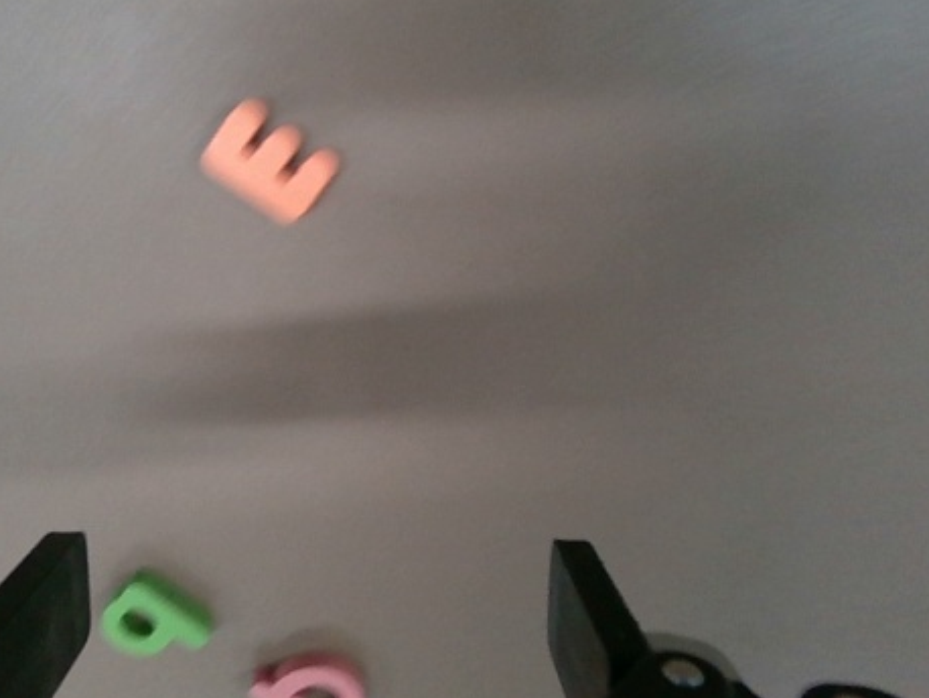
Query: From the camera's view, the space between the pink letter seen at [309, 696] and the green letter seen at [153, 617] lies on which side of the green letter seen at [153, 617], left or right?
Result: Right.
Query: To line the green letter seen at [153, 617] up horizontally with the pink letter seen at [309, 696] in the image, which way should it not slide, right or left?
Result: Left.
